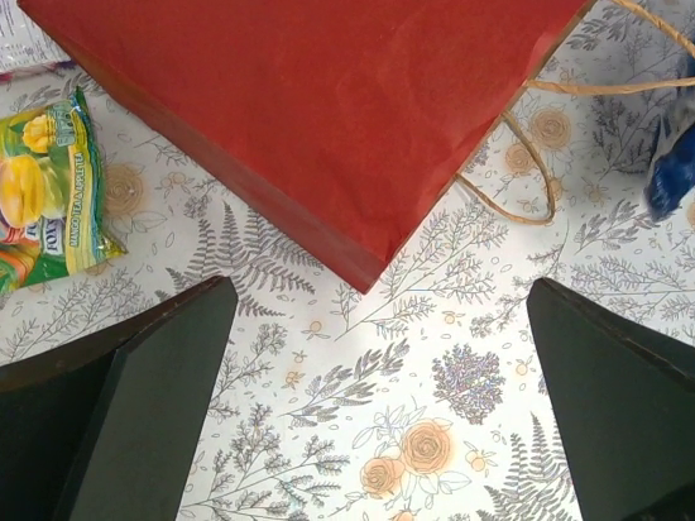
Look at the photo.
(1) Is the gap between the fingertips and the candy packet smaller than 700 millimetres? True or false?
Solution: True
